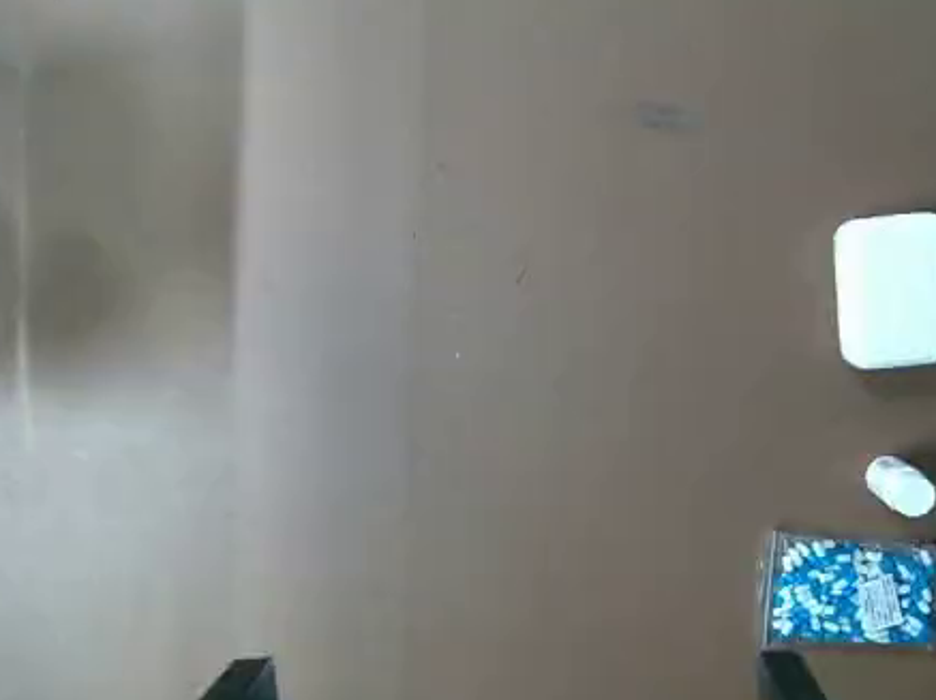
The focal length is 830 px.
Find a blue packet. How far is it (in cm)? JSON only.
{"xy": [832, 591], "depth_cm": 64.4}
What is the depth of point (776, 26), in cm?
59.5
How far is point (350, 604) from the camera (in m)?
0.656
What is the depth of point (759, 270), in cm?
61.9
